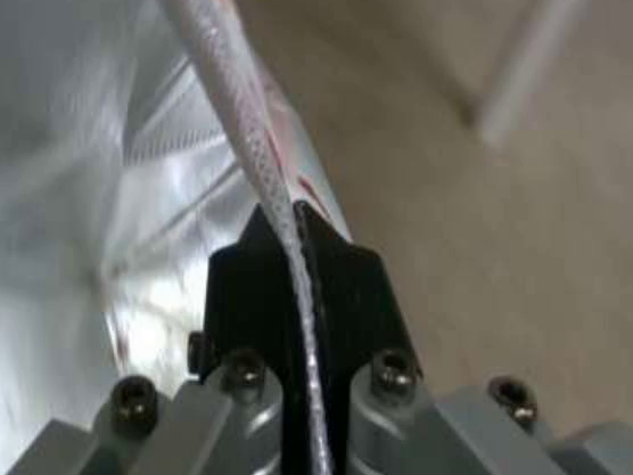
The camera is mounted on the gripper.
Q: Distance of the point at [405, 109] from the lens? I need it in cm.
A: 80.3 cm
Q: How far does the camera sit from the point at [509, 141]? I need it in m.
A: 0.841 m
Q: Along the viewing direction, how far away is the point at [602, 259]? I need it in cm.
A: 75.9 cm
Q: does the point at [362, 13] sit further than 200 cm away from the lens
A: no
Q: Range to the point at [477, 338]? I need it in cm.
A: 61.2 cm
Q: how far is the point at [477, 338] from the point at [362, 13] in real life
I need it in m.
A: 0.470 m
